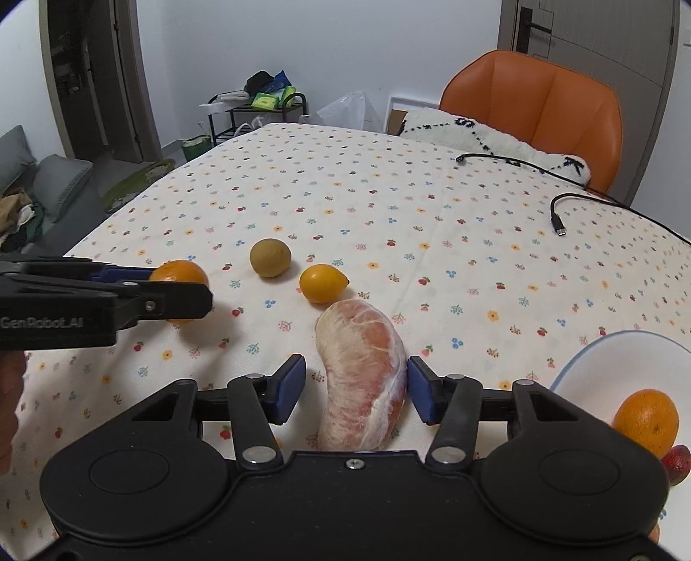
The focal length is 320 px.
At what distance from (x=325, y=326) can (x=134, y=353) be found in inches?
5.17

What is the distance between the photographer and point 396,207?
0.28m

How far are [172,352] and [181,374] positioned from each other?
18 mm

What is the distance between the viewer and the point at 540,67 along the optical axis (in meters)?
0.58

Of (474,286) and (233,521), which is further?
(474,286)

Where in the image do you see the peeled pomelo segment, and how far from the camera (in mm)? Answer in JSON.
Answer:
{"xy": [363, 375], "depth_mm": 124}

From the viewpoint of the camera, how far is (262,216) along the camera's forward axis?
272 millimetres

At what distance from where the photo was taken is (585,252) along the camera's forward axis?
0.25 meters

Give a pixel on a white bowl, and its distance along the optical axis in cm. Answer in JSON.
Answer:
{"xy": [604, 357], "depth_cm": 13.1}

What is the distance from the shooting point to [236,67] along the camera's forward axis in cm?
162.1

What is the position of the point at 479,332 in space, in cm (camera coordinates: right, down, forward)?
(7.6, 2.8, 18.7)

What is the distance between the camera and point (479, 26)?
1027 mm

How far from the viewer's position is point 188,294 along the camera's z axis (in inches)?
5.63

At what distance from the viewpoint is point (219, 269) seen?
22.5 cm

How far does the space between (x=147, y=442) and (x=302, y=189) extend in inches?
11.22

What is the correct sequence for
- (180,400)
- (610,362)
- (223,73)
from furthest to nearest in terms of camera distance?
(223,73) → (610,362) → (180,400)

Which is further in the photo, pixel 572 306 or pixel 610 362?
pixel 572 306

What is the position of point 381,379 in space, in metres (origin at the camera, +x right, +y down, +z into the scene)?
(0.010, 0.037, 0.123)

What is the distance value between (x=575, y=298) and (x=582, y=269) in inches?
1.81
